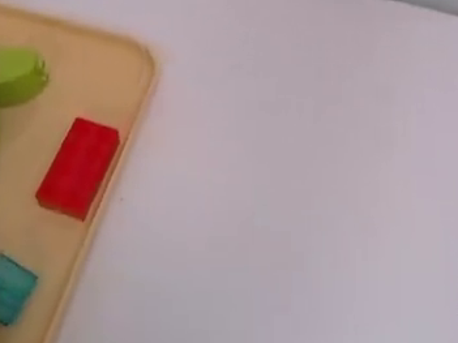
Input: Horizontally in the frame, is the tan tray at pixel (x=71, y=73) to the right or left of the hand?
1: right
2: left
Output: 2: left
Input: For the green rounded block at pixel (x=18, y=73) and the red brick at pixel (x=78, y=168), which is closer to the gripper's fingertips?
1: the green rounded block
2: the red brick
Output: 2: the red brick
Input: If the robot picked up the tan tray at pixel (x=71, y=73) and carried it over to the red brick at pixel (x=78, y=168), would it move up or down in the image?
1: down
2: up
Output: 1: down
